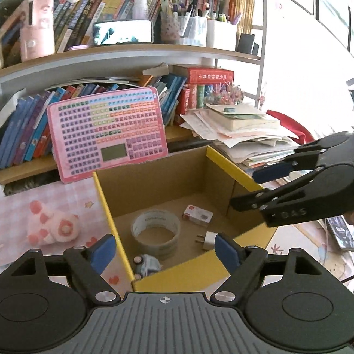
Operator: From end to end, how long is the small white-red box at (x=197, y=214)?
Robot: 5.5 centimetres.
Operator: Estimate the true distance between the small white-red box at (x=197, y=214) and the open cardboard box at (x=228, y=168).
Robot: 10.7 centimetres.
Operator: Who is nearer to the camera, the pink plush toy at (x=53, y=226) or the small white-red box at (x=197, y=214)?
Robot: The pink plush toy.
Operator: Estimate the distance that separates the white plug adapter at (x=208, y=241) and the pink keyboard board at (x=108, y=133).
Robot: 37.4 centimetres.
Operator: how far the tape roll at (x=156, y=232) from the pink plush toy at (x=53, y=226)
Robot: 19.0 centimetres.
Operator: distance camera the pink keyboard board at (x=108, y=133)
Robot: 51.6 centimetres.
